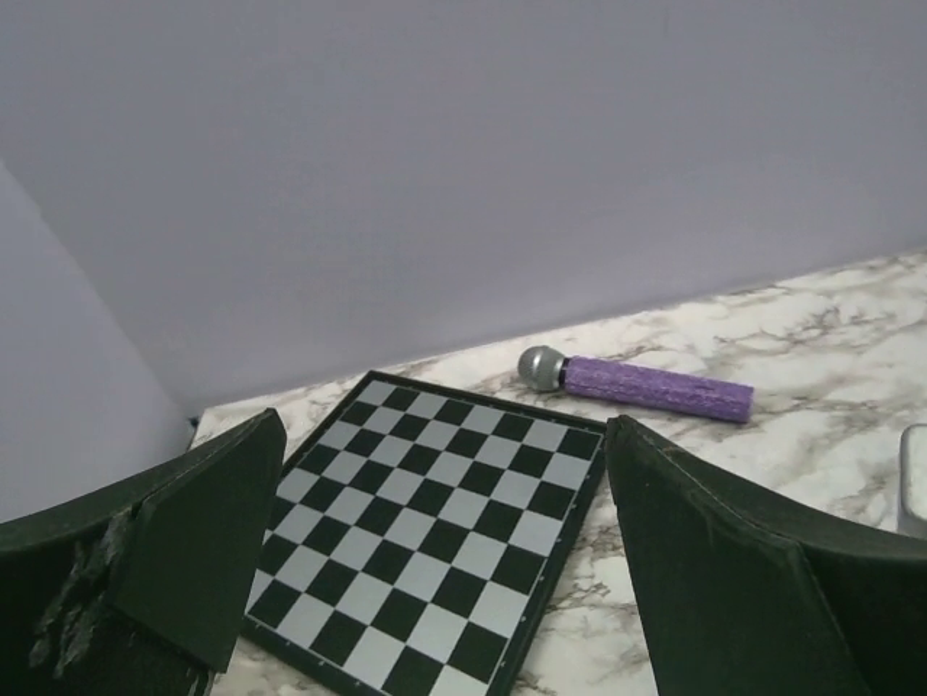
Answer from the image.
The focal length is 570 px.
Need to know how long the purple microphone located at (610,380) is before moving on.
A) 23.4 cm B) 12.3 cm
A)
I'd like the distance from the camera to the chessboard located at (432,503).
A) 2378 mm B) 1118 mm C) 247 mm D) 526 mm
D)
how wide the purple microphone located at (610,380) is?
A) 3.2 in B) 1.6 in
B)
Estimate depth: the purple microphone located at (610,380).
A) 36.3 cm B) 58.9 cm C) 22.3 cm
B)
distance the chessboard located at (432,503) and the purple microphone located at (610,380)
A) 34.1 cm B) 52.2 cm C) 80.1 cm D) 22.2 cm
D)
